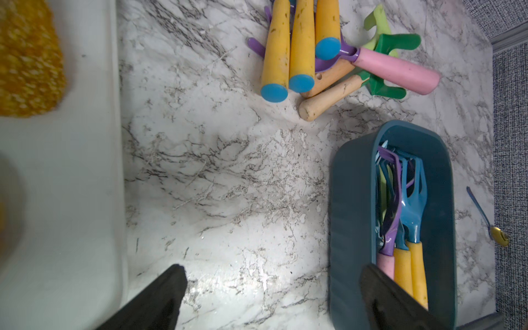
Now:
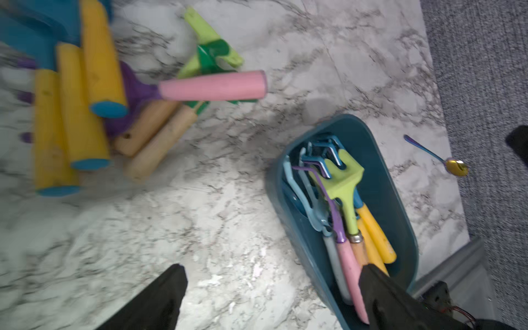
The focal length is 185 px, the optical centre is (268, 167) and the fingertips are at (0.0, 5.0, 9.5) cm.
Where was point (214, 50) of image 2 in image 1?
[399, 42]
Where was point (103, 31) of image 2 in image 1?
out of view
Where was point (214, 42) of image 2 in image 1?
[402, 36]
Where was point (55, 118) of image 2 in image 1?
[290, 36]
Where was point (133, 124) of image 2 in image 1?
[326, 70]
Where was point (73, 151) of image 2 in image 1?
[301, 66]
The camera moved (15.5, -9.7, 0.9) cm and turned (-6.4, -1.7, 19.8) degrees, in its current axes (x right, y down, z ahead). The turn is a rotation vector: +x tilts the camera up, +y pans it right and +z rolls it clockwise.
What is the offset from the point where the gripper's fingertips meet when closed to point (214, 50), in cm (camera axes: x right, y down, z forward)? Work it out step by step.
Match in image 1: (399, 42)
Lens distortion: small
With the camera's turn undone = (399, 42) rotated by (6.4, 1.7, -19.8) degrees = (361, -38)
Shift in x = 361 − 214 = 147 px
Pixels from centre = 361 − 268 = 93 px
Depth = (focal length × move right − pixels from centre × move ahead) / shift = (185 × 15.5 − 93 × 0.9) / 147 = (2867.5 − 83.7) / 147 = 2783.8 / 147 = 18.9 cm
Right of the camera ≈ -5.6 cm
Down from the camera ≈ -11.2 cm
From the fingertips = (right, down, depth) − fingertips = (-5.6, -11.2, 18.9) − (0.0, 5.0, 9.5) = (-5.6, -16.2, 9.4) cm
Between the fingers? no
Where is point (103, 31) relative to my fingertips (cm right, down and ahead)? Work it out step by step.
Match in image 1: out of view, so can't triangulate
Depth ≈ 16.5 cm
Right of the camera ≈ -14.8 cm
Down from the camera ≈ -11.5 cm
From the fingertips = (right, down, depth) − fingertips = (-14.8, -11.5, 16.5) − (0.0, 5.0, 9.5) = (-14.8, -16.5, 7.0) cm
Between the fingers? no
